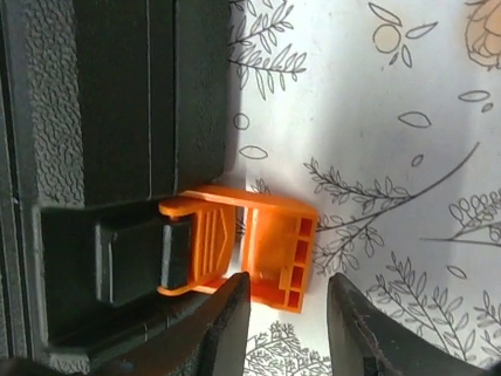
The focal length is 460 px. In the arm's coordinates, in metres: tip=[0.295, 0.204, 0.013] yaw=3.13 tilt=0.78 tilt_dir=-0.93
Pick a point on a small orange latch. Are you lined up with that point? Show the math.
Small orange latch: at (281, 224)
Where the gripper would land if it went straight down: (288, 283)
Offset right in the image ≈ -0.004 m
Offset up in the image ≈ 0.018 m
Image right, in the arm's axes = (cos(yaw), sin(yaw)) = (cos(3.13), sin(3.13)) = (-1.000, 0.012)
Image up, in the arm's axes = (-sin(yaw), cos(yaw)) = (-0.012, -1.000)
Move = offset right * image right + offset up * image up = -0.004 * (-1.000, 0.012) + 0.018 * (-0.012, -1.000) = (0.004, -0.018) m
Target = tip + move = (0.295, 0.204) + (0.004, -0.018) = (0.299, 0.186) m
Length of the move = sqrt(0.004^2 + (-0.018)^2) = 0.018 m
Lined up (within 0.02 m)? 0.018 < 0.02, so yes
